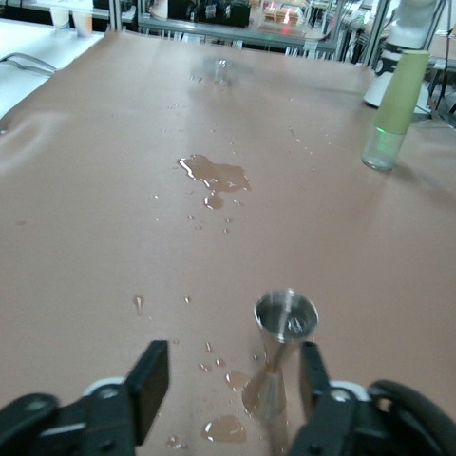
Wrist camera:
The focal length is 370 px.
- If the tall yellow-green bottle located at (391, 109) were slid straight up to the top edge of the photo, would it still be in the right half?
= yes
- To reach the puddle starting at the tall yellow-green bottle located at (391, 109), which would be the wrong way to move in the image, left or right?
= right
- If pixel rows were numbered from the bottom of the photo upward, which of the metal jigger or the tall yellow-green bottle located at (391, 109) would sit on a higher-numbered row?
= the tall yellow-green bottle
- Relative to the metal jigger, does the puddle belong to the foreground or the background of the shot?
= the background
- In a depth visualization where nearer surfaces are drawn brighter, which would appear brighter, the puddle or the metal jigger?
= the metal jigger
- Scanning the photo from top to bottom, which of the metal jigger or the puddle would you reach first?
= the puddle
